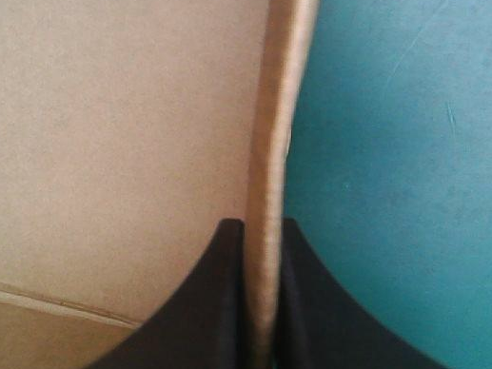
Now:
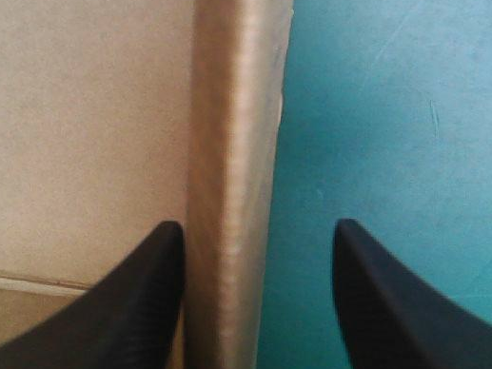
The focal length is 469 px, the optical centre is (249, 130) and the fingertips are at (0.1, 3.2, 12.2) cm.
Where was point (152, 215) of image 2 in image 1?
[203, 217]
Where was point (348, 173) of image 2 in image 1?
[372, 168]
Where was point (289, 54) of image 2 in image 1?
[318, 62]
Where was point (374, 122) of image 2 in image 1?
[396, 122]
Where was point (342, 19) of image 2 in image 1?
[365, 31]
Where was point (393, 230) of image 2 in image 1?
[415, 222]
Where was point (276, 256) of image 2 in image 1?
[307, 242]
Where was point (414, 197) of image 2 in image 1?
[433, 190]
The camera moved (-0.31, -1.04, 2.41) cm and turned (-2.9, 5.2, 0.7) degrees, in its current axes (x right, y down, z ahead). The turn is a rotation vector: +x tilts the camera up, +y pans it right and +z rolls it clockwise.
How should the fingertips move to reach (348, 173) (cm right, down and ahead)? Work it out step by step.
Match in image 1: (372, 168)
Lens distortion: small
Without the rotation = (372, 168) rotated by (2.9, -5.2, -0.7) degrees = (327, 142)
Shift in y = 142 - 173 = -31 px
Pixels from centre = 142 - 130 = 12 px
Depth = (focal length * move down - pixels from centre * move ahead) / shift = (469 * (-1.04) - 12 * 2.41) / (-31) = (-487.76 - 28.92) / (-31) = -516.68 / (-31) = 16.7 cm
Right of the camera = (x - centre x) * depth / focal length = (348 - 249) * 16.7 / 469 = 3.5 cm
Down from the camera = (y - centre y) * depth / focal length = (173 - 130) * 16.7 / 469 = 1.5 cm
From the fingertips = (right, down, depth) - fingertips = (3.5, 1.5, 16.7) - (0.1, 3.2, 12.2) = (3.4, -1.7, 4.5) cm
Is that point where the fingertips would close? no
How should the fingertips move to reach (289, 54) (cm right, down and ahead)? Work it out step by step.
Match in image 1: (318, 62)
Lens distortion: small
Without the rotation = (318, 62) rotated by (2.9, -5.2, -0.7) degrees = (274, 38)
Shift in y = 38 - 54 = -16 px
Pixels from centre = 38 - 130 = -92 px
Depth = (focal length * move down - pixels from centre * move ahead) / shift = (469 * (-1.04) - (-92) * 2.41) / (-16) = (-487.76 - (-221.72)) / (-16) = -266.04 / (-16) = 16.6 cm
Right of the camera = (x - centre x) * depth / focal length = (289 - 249) * 16.6 / 469 = 1.4 cm
Down from the camera = (y - centre y) * depth / focal length = (54 - 130) * 16.6 / 469 = -2.7 cm
From the fingertips = (right, down, depth) - fingertips = (1.4, -2.7, 16.6) - (0.1, 3.2, 12.2) = (1.3, -5.9, 4.4) cm
Is that point where the fingertips would close? no
